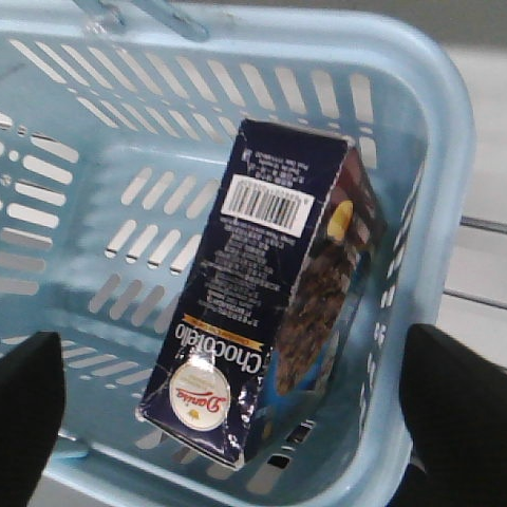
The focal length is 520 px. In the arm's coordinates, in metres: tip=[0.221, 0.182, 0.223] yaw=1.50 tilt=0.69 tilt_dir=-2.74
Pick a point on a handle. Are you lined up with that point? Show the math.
Handle: pixel (182, 20)
Spot straight below the gripper: (309, 365)
Gap right in the picture ~ -0.042 m
Gap up in the picture ~ 0.137 m
Picture right, in the arm's axes = (cos(yaw), sin(yaw)) = (cos(1.50), sin(1.50)) = (0.071, 0.997)
Picture up, in the arm's axes = (-sin(yaw), cos(yaw)) = (-0.997, 0.071)
Move = gap right * picture right + gap up * picture up = -0.042 * (0.071, 0.997) + 0.137 * (-0.997, 0.071) = (-0.140, -0.032) m
New position = tip + move = (0.221, 0.182) + (-0.140, -0.032) = (0.081, 0.150) m
Length of the move = sqrt((-0.140)**2 + (-0.032)**2) = 0.144 m
Lined up (within 0.02 m)? 0.144 >= 0.02, so no
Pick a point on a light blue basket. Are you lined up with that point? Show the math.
Light blue basket: pixel (59, 150)
Spot straight below the gripper: (309, 365)
Gap right in the picture ~ -0.189 m
Gap up in the picture ~ 0.146 m
Picture right, in the arm's axes = (cos(yaw), sin(yaw)) = (cos(1.50), sin(1.50)) = (0.071, 0.997)
Picture up, in the arm's axes = (-sin(yaw), cos(yaw)) = (-0.997, 0.071)
Move = gap right * picture right + gap up * picture up = -0.189 * (0.071, 0.997) + 0.146 * (-0.997, 0.071) = (-0.159, -0.178) m
New position = tip + move = (0.221, 0.182) + (-0.159, -0.178) = (0.062, 0.004) m
Length of the move = sqrt((-0.159)**2 + (-0.178)**2) = 0.239 m
Lined up (within 0.02 m)? 0.239 >= 0.02, so no
